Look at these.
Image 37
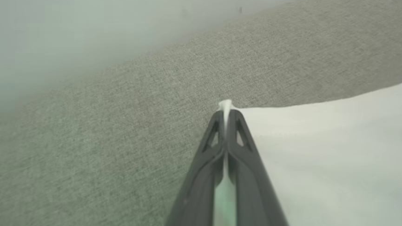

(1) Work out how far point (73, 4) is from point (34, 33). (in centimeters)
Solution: 5.6 cm
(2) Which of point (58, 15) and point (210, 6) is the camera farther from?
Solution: point (210, 6)
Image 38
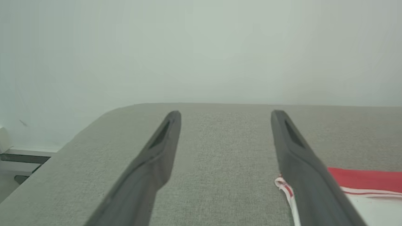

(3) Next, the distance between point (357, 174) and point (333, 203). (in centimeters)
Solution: 25.4 cm
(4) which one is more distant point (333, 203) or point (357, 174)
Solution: point (357, 174)
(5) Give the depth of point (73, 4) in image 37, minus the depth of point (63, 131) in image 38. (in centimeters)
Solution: -56.3 cm
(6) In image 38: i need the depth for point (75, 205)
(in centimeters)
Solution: 28.2 cm
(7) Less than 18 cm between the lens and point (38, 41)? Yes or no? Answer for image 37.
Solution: no
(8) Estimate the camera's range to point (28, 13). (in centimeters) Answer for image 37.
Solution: 25.2 cm
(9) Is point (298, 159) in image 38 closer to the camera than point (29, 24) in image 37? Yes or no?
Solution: yes
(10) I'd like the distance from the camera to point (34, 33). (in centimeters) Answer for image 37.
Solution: 26.9 cm
